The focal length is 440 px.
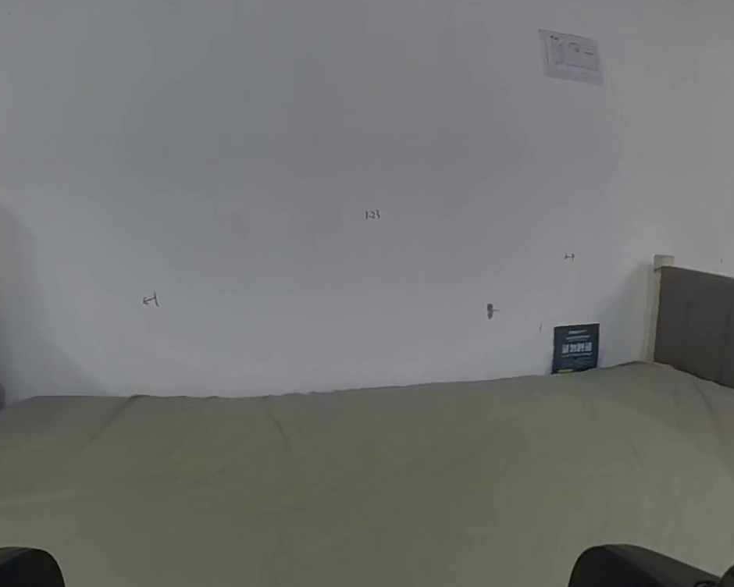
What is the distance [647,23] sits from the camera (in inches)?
47.76

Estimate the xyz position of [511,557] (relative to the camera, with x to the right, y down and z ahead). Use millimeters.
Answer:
(201, 343, 500)

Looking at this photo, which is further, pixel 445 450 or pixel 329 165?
pixel 329 165

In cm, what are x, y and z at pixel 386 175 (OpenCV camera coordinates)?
(5.6, -32.7, 120.4)

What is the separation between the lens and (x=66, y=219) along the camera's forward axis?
1.107 metres

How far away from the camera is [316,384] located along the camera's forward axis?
4.114 feet

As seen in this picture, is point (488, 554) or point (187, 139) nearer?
point (488, 554)

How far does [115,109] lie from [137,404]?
850 millimetres

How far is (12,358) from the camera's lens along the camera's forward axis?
1.132 metres

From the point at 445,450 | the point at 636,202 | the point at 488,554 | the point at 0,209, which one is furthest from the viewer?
the point at 636,202

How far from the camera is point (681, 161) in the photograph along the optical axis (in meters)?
1.297

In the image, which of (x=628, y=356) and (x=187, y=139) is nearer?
(x=187, y=139)

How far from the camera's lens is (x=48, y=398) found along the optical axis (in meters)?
1.046

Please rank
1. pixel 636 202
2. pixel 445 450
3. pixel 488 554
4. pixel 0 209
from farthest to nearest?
pixel 636 202
pixel 0 209
pixel 445 450
pixel 488 554

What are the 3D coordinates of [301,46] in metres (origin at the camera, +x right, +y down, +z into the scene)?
(-0.167, -0.702, 1.129)

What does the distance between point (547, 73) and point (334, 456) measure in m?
1.242

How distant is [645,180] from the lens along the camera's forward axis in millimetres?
1291

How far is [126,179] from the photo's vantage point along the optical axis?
44.01 inches

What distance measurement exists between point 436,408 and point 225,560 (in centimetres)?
62.2

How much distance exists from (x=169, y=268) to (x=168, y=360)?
27.2cm

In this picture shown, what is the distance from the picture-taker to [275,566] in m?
0.492

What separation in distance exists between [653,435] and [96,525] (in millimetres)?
1057

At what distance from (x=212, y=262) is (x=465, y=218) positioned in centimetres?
72.3
